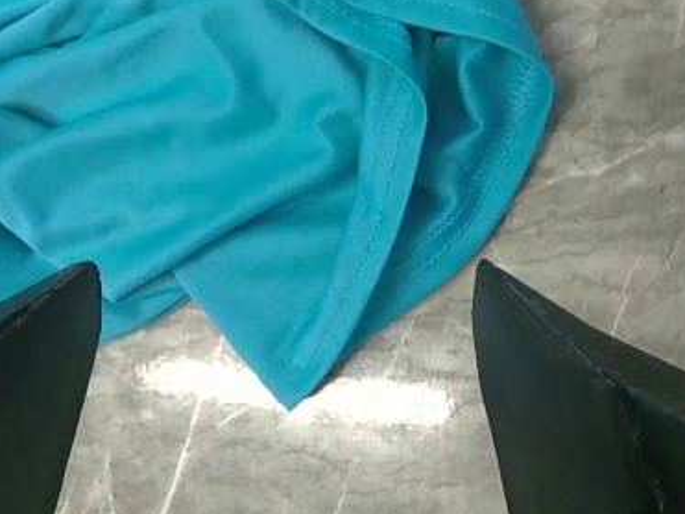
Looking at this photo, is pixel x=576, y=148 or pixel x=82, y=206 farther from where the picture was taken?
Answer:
pixel x=82, y=206
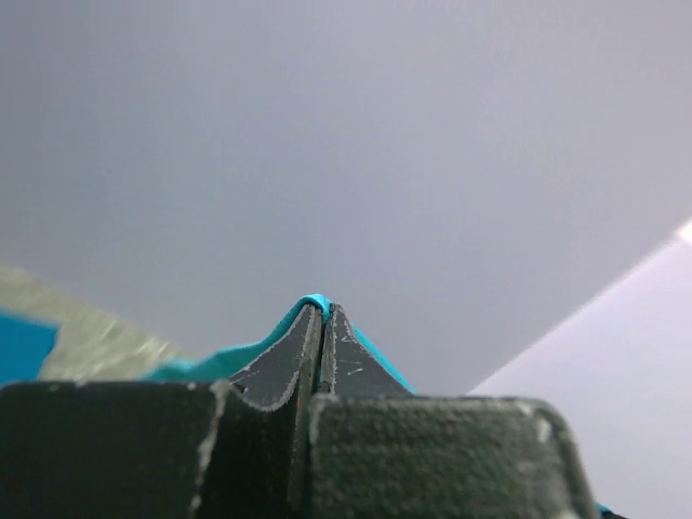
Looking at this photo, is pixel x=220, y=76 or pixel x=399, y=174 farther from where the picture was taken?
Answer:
pixel x=399, y=174
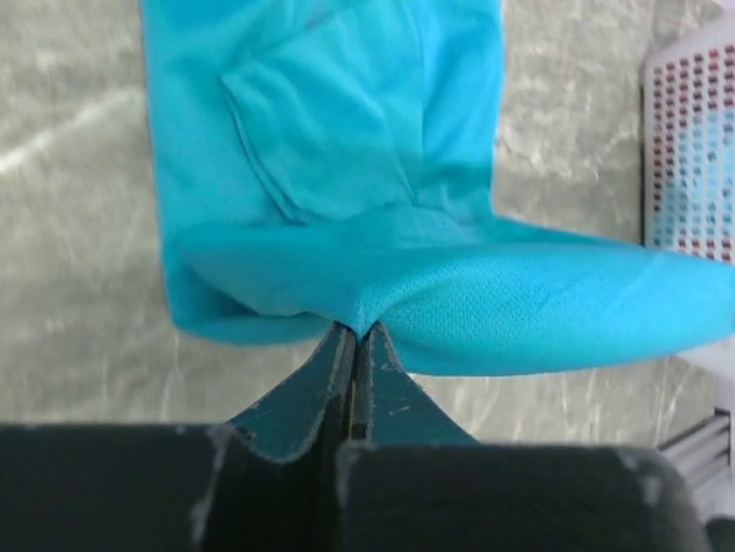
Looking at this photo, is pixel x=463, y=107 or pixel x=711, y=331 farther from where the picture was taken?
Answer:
pixel x=463, y=107
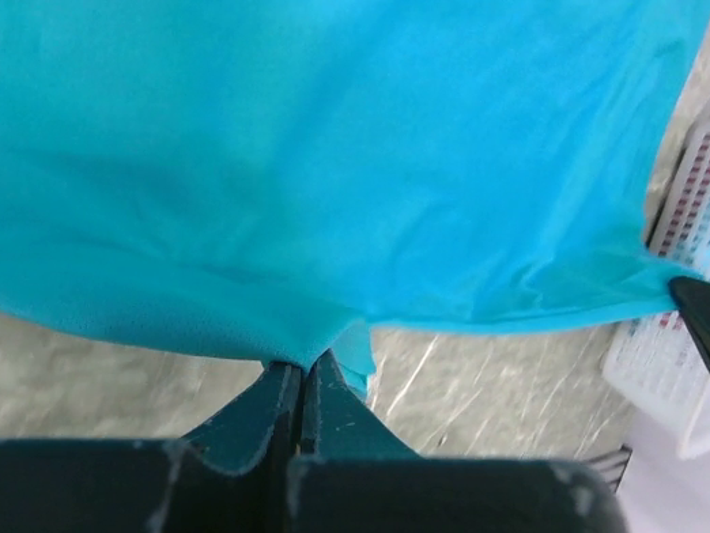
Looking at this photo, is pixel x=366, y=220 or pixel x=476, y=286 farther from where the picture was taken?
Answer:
pixel x=476, y=286
